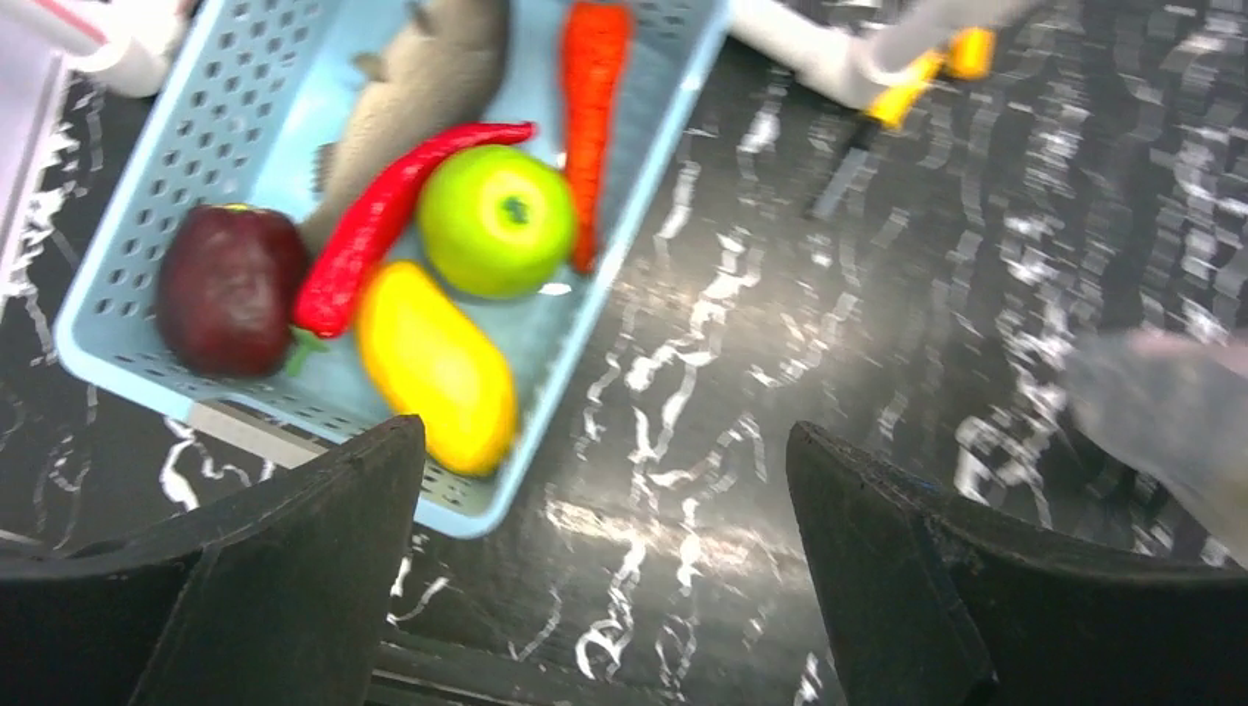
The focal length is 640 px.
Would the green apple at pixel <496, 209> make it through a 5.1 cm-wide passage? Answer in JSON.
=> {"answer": false}
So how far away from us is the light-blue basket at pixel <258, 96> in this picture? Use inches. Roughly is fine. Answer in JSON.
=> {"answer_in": 13}
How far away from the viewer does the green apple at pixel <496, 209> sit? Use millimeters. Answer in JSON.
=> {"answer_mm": 296}
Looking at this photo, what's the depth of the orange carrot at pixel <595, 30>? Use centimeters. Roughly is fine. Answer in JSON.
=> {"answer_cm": 33}
